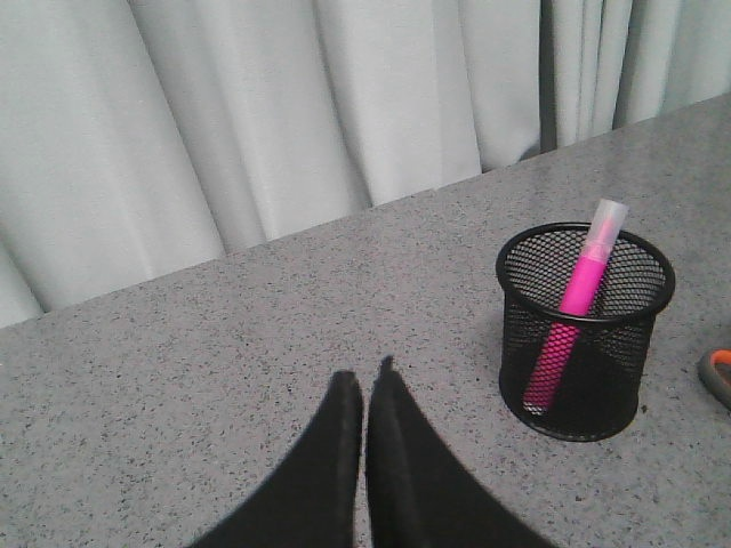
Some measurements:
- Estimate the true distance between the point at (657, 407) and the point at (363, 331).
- 19.6 cm
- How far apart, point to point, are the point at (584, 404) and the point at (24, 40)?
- 42.0 cm
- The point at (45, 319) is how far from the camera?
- 47.2 cm
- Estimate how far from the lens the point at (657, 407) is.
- 33.9 cm
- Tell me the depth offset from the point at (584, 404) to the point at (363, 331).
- 10.6 cm
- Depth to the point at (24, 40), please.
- 37.9 cm
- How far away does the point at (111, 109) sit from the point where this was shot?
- 40.6 cm
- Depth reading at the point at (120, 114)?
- 41.3 cm
